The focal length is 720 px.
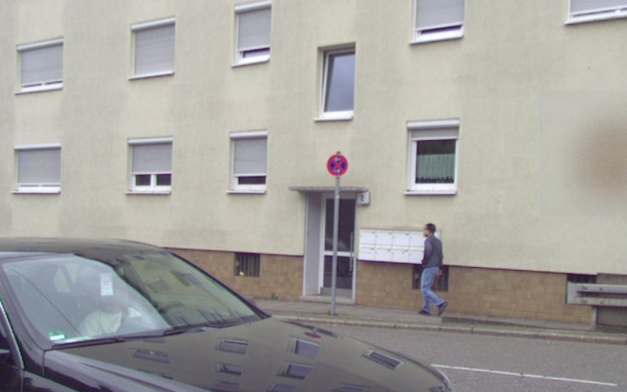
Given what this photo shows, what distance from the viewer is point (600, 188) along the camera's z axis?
12.6 m

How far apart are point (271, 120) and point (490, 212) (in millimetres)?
5432

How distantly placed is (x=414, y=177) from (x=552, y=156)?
8.92 feet

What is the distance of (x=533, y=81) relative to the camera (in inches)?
519

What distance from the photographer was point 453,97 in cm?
1396

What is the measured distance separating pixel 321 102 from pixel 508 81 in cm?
413

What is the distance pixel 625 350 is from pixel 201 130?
1108 cm

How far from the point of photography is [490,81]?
535 inches

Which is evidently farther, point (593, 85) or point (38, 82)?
point (38, 82)

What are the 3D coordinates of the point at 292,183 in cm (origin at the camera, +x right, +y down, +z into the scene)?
(-48, -27, 1586)

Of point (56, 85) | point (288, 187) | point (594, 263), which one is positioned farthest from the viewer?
point (56, 85)

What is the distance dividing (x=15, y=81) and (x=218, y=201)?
8.82m

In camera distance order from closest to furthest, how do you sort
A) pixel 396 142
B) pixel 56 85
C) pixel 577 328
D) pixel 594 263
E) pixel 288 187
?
pixel 577 328 → pixel 594 263 → pixel 396 142 → pixel 288 187 → pixel 56 85

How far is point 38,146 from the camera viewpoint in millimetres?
20659

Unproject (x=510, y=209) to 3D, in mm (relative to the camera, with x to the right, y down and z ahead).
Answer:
(3562, 251, 13286)

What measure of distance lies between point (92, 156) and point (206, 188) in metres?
4.24

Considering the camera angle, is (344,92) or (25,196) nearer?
(344,92)

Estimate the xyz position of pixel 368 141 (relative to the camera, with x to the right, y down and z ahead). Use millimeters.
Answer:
(1099, -1074, 14926)

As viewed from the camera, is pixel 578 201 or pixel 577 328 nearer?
pixel 577 328

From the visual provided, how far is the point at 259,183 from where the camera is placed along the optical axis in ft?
54.2

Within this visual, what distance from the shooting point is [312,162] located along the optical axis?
51.2 feet

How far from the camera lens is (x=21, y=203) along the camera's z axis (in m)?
21.1

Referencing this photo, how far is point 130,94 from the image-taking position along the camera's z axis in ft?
61.6
